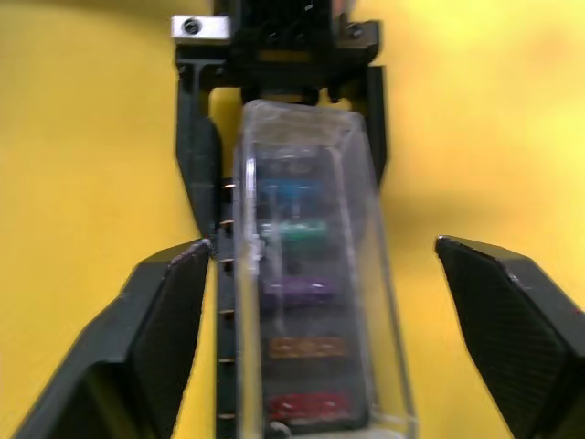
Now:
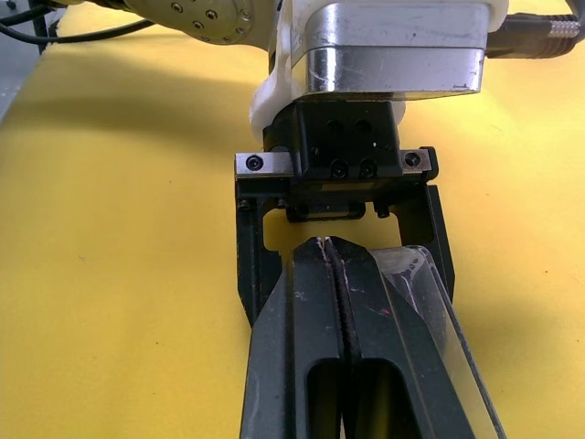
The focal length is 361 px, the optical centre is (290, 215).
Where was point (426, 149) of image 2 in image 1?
[374, 23]
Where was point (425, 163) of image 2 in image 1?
[369, 37]
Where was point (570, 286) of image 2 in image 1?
[519, 190]
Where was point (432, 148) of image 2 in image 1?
[381, 23]
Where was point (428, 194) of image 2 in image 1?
[370, 73]
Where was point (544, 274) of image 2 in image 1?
[495, 177]
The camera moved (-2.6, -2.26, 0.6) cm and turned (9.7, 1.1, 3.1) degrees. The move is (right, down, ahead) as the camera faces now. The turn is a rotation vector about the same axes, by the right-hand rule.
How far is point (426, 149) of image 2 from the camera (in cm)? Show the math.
Same point in image 1: (374, 23)
Lens distortion: small
Corrected for the turn = (374, 23) rotated by (-9.7, -1.1, -3.1) degrees = (353, 92)
Shift in x = 353 − 426 = -73 px
Pixels from centre = 353 − 290 = 63 px
Depth = (focal length × move right − pixels from centre × move ahead) ÷ shift = (361 × (-2.6) − 63 × 0.6) ÷ (-73) = (-938.6 − 37.8) ÷ (-73) = -976.4 ÷ (-73) = 13.4 cm
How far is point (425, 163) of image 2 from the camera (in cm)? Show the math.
Same point in image 1: (369, 37)
Lens distortion: small
Corrected for the turn = (369, 37) rotated by (-9.7, -1.1, -3.1) degrees = (349, 105)
Shift in x = 349 − 425 = -76 px
Pixels from centre = 349 − 290 = 59 px
Depth = (focal length × move right − pixels from centre × move ahead) ÷ shift = (361 × (-2.6) − 59 × 0.6) ÷ (-76) = (-938.6 − 35.4) ÷ (-76) = -974 ÷ (-76) = 12.8 cm
